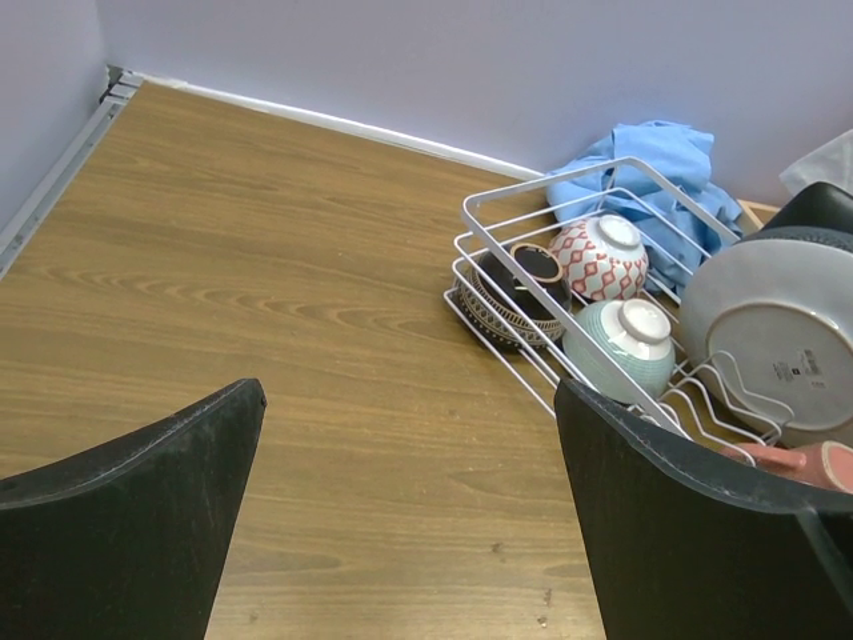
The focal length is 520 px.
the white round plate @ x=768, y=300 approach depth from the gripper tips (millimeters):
202
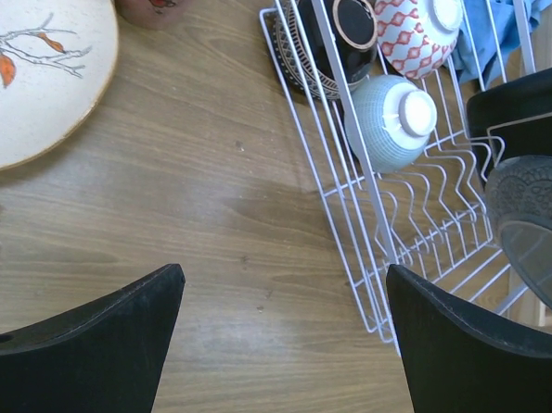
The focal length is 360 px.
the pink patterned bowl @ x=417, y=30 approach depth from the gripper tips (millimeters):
342
